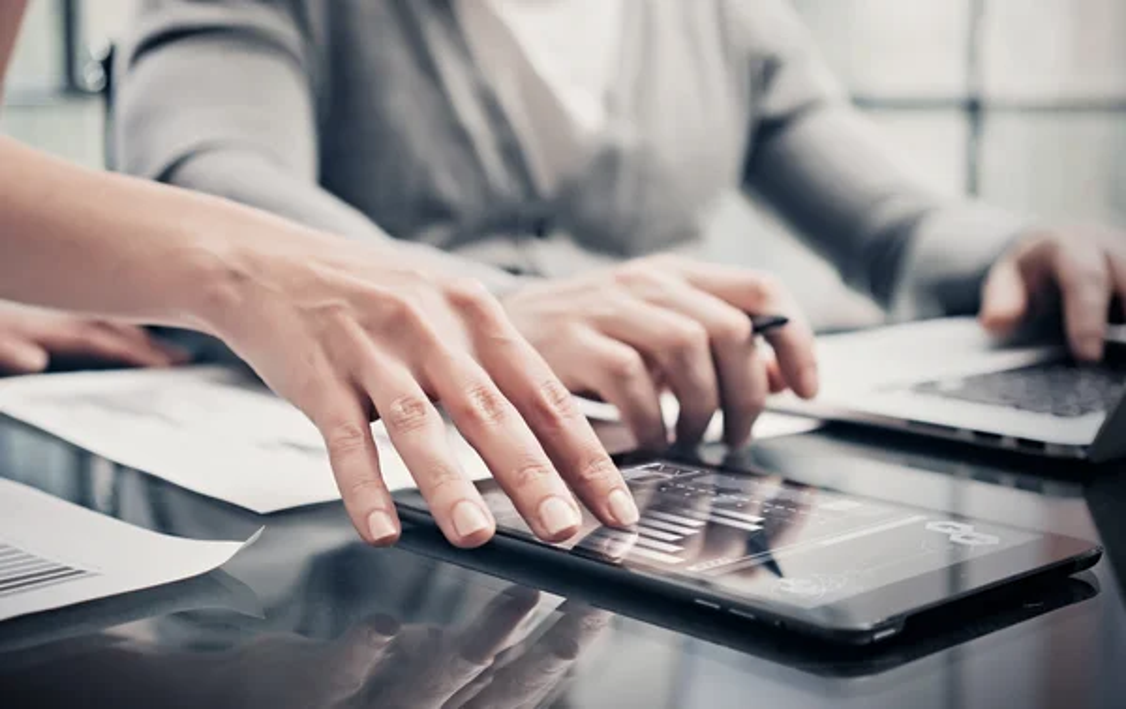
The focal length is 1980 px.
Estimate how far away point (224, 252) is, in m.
0.68
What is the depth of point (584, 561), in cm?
59.6
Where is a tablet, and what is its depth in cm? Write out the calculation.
Pixel: (785, 548)
Edges: (402, 514), (1089, 565)
Size in the image = √((1089 − 402)² + (565 − 514)²) = 689 px
Physical size ≈ 20.7 cm
Depth = focal length × physical size / size in the image = 1980 × 20.7 / 689 = 59.5 cm
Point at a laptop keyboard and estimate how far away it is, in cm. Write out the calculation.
Pixel: (1040, 389)
Edges: (912, 389), (1125, 389)
Size in the image = 1125 − 912 = 213 px
Physical size ≈ 8.9 cm
Depth = focal length × physical size / size in the image = 1980 × 8.9 / 213 = 82.7 cm
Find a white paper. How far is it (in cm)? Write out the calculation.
Pixel: (715, 426)
Edges: (578, 407), (821, 426)
Size in the image = √((821 − 578)² + (426 − 407)²) = 244 px
Physical size ≈ 10.1 cm
Depth = focal length × physical size / size in the image = 1980 × 10.1 / 244 = 82.0 cm
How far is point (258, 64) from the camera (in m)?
1.10
